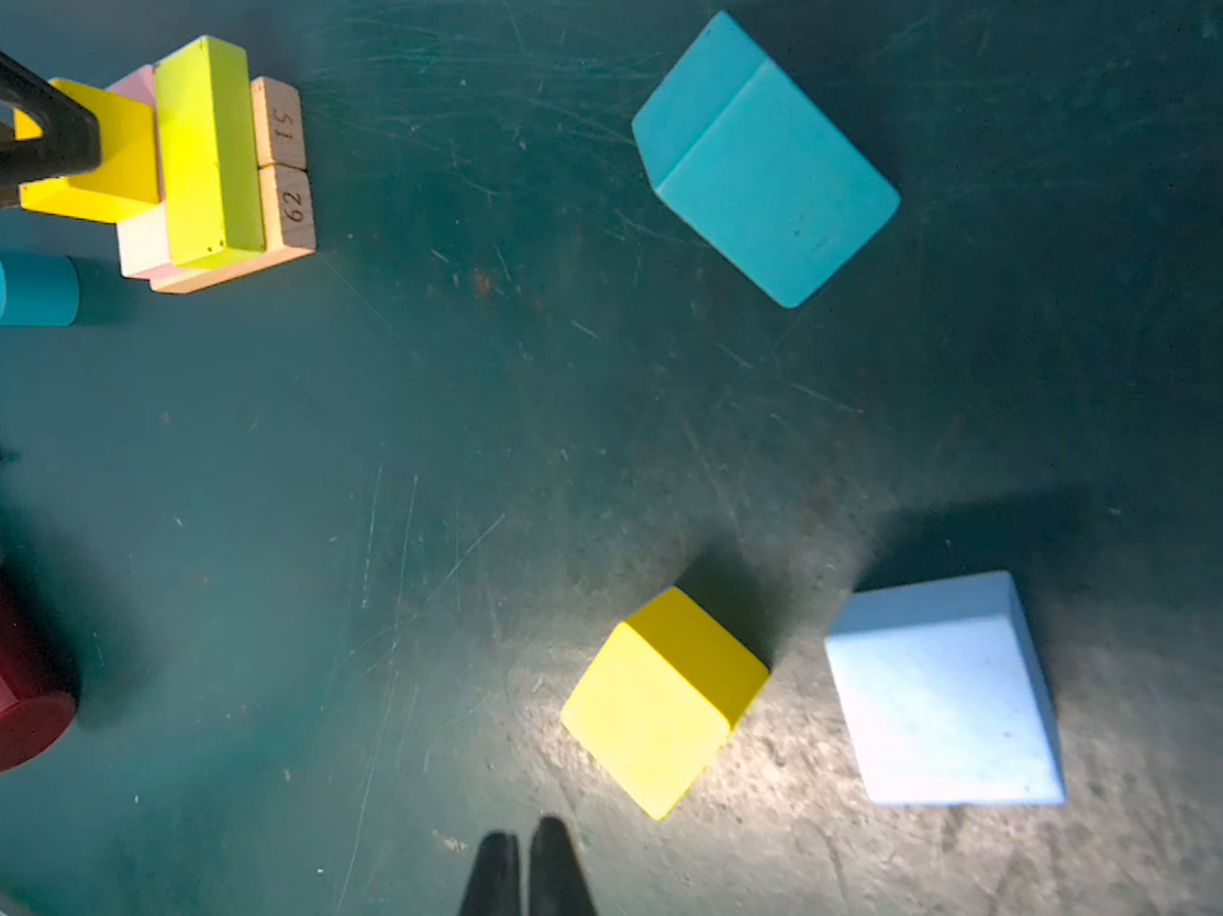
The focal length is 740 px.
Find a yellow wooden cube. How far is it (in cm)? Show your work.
Location: (201, 79)
Edges: (162, 157), (255, 148)
Size in pixels = √((255 - 162)² + (157 - 148)²) = 93 px
True size ≈ 3.0 cm
Distance from the camera = focal length × true size / size in pixels = 740 × 3.0 / 93 = 23.9 cm
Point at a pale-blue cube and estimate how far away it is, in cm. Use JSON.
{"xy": [933, 660], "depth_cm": 12.6}
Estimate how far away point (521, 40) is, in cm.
19.5
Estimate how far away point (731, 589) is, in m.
0.18
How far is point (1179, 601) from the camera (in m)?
0.13
